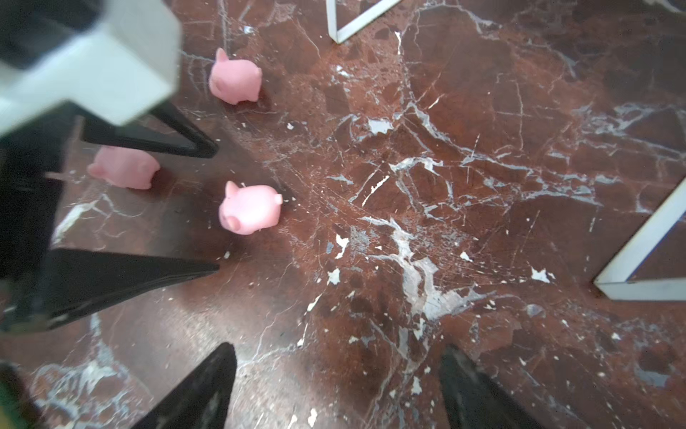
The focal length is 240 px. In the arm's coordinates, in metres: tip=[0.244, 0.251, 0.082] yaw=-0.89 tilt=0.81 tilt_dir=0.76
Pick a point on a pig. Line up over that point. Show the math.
Pig: at (251, 206)
Going straight down, the gripper lands at: (340, 333)
Gap right in the picture ~ -0.059 m
Gap up in the picture ~ 0.079 m
Picture right, in the arm's axes = (cos(yaw), sin(yaw)) = (cos(-0.89), sin(-0.89)) = (0.629, -0.777)
Picture up, in the arm's axes = (-sin(yaw), cos(yaw)) = (0.777, 0.629)
Move = gap right * picture right + gap up * picture up = -0.059 * (0.629, -0.777) + 0.079 * (0.777, 0.629) = (0.024, 0.096) m
Target = tip + move = (0.244, 0.251) + (0.024, 0.096) = (0.268, 0.347) m
Length of the move = sqrt(0.024**2 + 0.096**2) = 0.099 m
Lined up before the move (within 0.02 m)? 0.099 >= 0.02, so no
